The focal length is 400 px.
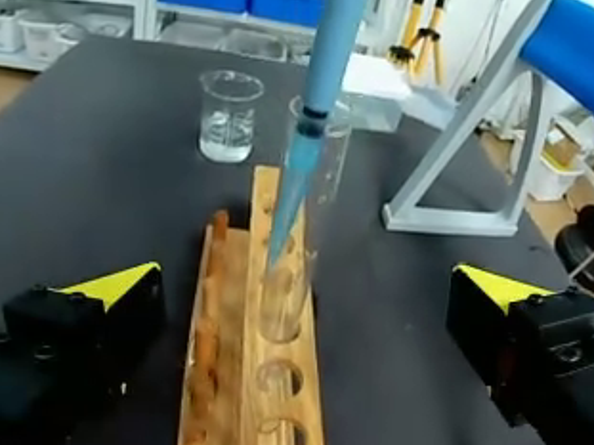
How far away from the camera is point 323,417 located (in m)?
0.251

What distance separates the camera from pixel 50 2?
1.712m

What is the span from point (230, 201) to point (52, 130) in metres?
0.234

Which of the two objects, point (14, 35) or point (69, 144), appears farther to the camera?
point (14, 35)

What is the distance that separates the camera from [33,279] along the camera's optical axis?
269mm

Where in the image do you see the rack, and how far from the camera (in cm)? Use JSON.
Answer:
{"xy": [254, 409], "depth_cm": 16.7}

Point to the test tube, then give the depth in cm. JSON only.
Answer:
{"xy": [298, 237], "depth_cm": 14.9}

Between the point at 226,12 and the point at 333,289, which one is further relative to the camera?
the point at 226,12

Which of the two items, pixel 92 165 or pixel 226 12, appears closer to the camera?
pixel 92 165

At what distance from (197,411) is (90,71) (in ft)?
1.664

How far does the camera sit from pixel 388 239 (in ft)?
1.294

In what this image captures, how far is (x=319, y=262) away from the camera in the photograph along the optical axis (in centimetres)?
35.6

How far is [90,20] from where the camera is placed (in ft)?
5.663

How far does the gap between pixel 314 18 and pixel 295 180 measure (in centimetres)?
168.1

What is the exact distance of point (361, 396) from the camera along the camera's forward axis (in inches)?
10.51

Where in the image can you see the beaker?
(230, 115)

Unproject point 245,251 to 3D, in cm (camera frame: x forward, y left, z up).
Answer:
(32.2, 4.1, -2.4)

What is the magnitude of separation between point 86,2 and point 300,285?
2.282 metres

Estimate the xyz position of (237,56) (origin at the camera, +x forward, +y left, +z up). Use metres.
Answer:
(0.661, 0.107, 0.289)

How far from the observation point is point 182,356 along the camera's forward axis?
0.867 ft
